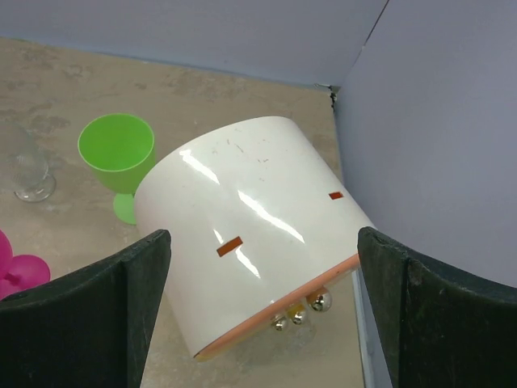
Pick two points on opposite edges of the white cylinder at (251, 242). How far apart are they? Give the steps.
True span ≈ 16.7 cm
Endpoints: (190, 141), (290, 304)
Span in pixels = √((290 − 190)² + (304 − 141)²) = 191 px
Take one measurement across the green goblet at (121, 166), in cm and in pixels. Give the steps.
True span ≈ 7.7 cm
Endpoints: (99, 180), (153, 148)
Span in pixels = √((153 − 99)² + (180 − 148)²) = 63 px
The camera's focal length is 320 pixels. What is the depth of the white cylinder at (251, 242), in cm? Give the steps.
Depth = focal length × true span ÷ span in pixels = 320 × 16.7 ÷ 191 = 28.0 cm
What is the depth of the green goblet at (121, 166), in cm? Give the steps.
Depth = focal length × true span ÷ span in pixels = 320 × 7.7 ÷ 63 = 39.1 cm
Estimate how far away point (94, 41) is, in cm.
64.0
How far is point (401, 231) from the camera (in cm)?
48.2
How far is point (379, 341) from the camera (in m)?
0.486
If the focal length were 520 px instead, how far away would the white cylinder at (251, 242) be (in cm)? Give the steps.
Depth = focal length × true span ÷ span in pixels = 520 × 16.7 ÷ 191 = 45.5 cm
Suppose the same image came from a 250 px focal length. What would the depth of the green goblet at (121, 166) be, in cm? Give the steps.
Depth = focal length × true span ÷ span in pixels = 250 × 7.7 ÷ 63 = 30.6 cm
